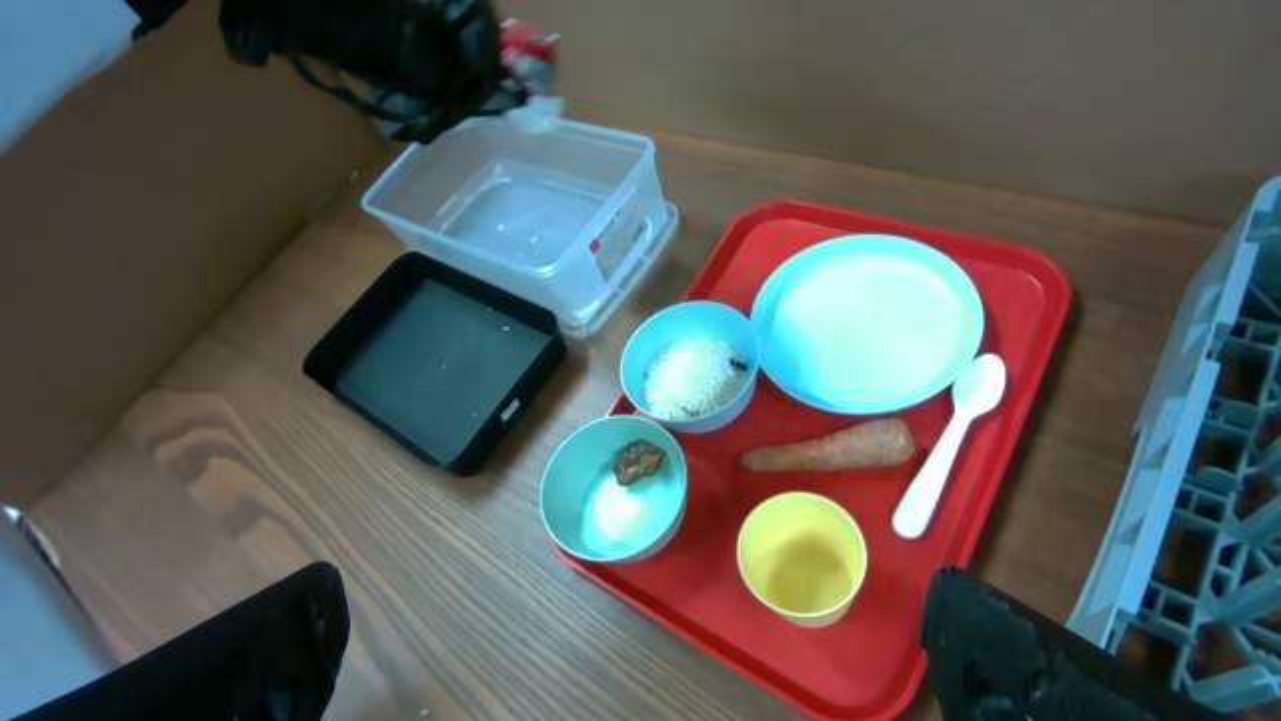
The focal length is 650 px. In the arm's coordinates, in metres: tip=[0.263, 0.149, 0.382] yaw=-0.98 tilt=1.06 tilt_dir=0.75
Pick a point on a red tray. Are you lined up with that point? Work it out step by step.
Red tray: pixel (843, 669)
Spot straight below the gripper: below the image
Error right in the image: about 0.030 m
Error up in the image: about 0.050 m
Image right, in the arm's axes = (cos(yaw), sin(yaw)) = (cos(-0.98), sin(-0.98)) = (0.557, -0.830)
Image up, in the arm's axes = (-sin(yaw), cos(yaw)) = (0.830, 0.557)
Move = error right * image right + error up * image up = 0.030 * (0.557, -0.830) + 0.050 * (0.830, 0.557) = (0.058, 0.003) m
Target = tip + move = (0.263, 0.149) + (0.058, 0.003) = (0.321, 0.152) m
Length of the move = sqrt(0.058^2 + 0.003^2) = 0.058 m
Lined up (within 0.02 m)? 0.058 >= 0.02, so no
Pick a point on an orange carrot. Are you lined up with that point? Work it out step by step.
Orange carrot: pixel (873, 443)
Spot straight below the gripper: below the image
Error right in the image: about 0.076 m
Error up in the image: about 0.192 m
Image right, in the arm's axes = (cos(yaw), sin(yaw)) = (cos(-0.98), sin(-0.98)) = (0.557, -0.830)
Image up, in the arm's axes = (-sin(yaw), cos(yaw)) = (0.830, 0.557)
Move = error right * image right + error up * image up = 0.076 * (0.557, -0.830) + 0.192 * (0.830, 0.557) = (0.202, 0.044) m
Target = tip + move = (0.263, 0.149) + (0.202, 0.044) = (0.465, 0.193) m
Length of the move = sqrt(0.202^2 + 0.044^2) = 0.207 m
Lined up (within 0.02 m)? 0.207 >= 0.02, so no
